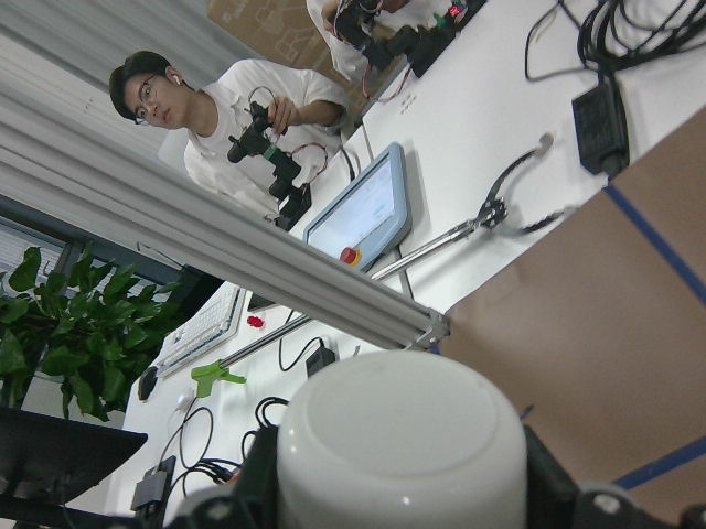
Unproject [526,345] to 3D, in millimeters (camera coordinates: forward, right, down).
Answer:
(485, 159, 80)

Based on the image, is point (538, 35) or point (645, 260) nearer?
point (645, 260)

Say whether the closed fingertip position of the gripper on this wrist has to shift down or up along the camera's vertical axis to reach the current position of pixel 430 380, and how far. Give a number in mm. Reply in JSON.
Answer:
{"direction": "up", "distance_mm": 30}

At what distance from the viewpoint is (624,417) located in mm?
391

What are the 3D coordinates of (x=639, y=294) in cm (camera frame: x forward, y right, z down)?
(42.1, 23.2, 2.8)

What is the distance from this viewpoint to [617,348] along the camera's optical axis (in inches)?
16.43

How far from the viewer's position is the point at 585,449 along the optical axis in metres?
0.405

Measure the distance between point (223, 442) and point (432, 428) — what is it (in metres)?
1.012

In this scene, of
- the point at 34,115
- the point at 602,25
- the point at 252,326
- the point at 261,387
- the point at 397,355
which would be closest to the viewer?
the point at 397,355

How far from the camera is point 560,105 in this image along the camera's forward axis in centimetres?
68.6

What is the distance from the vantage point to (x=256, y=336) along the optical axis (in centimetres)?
110.1

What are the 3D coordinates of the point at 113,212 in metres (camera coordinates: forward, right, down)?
(0.405, -0.196, -0.039)

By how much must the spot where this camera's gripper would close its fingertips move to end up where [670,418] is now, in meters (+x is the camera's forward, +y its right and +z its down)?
(0.207, 0.214, 0.053)

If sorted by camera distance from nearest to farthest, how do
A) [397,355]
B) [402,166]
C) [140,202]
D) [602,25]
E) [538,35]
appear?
[397,355] → [140,202] → [602,25] → [538,35] → [402,166]

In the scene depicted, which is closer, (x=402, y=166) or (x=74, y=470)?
(x=402, y=166)

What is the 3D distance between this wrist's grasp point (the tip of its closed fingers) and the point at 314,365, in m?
0.697

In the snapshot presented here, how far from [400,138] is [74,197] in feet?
2.255

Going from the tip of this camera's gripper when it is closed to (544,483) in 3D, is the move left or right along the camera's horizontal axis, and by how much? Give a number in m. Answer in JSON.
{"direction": "right", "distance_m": 0.034}

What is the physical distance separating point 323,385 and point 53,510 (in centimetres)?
119.4

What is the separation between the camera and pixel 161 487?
1.118 metres

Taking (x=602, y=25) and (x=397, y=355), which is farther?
(x=602, y=25)

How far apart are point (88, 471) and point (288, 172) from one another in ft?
2.446

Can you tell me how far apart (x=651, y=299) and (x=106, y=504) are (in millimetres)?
1477

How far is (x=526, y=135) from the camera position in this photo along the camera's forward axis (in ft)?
2.348

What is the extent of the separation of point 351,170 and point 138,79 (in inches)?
29.74

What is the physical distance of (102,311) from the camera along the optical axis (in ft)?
8.948

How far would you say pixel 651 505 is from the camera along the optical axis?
0.354 m
